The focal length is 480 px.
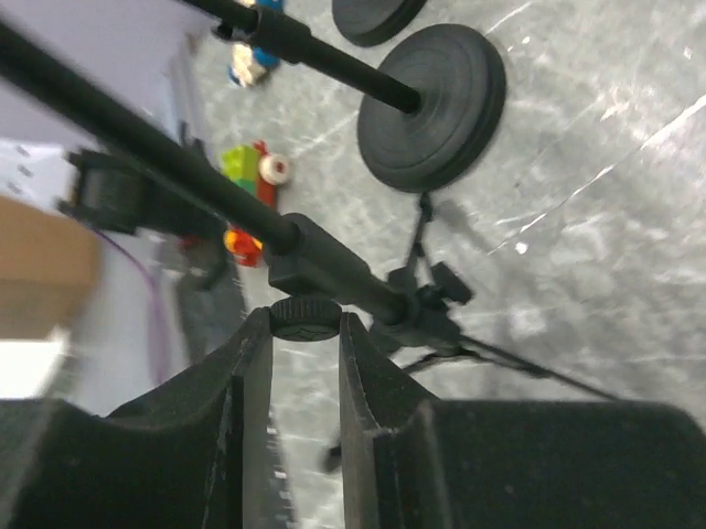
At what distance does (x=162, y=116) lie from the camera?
2.277ft

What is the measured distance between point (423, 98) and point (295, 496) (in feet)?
1.03

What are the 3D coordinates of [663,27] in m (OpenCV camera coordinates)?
(0.153, -0.118, 0.244)

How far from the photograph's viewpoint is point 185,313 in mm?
543

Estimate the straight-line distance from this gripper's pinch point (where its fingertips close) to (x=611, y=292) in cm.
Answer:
16.9

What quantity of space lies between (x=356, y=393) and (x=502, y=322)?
0.699ft

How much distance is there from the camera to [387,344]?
0.750 ft

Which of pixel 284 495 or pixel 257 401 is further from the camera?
pixel 284 495

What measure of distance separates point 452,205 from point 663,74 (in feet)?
0.42

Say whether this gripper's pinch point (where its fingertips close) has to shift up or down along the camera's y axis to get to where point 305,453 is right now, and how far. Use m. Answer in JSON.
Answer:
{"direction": "down", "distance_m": 0.131}

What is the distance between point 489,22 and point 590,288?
0.19 metres

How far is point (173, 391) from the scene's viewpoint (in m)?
0.08

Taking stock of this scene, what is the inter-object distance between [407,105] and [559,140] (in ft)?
0.32

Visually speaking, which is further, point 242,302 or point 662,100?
point 242,302

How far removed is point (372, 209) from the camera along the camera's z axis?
0.37 meters

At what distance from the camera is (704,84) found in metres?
0.23

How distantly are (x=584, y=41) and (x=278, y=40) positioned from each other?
169mm

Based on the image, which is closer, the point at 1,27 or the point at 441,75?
the point at 1,27

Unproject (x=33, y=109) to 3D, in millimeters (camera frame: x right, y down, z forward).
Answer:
(-480, -233, 683)

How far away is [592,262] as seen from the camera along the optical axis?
25.0 cm

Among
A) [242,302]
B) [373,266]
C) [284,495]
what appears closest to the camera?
[373,266]

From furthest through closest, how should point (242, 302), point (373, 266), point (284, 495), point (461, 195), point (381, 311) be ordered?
point (242, 302) > point (284, 495) > point (373, 266) > point (461, 195) > point (381, 311)

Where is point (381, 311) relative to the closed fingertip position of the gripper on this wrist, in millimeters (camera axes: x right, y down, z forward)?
(26, 0, 40)

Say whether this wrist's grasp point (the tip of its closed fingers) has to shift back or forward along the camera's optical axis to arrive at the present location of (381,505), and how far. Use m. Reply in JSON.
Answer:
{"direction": "back", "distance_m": 0.092}

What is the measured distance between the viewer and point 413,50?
334 millimetres

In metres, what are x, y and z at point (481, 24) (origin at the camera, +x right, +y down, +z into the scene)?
(0.085, -0.159, 0.321)

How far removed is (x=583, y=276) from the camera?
25.2 centimetres
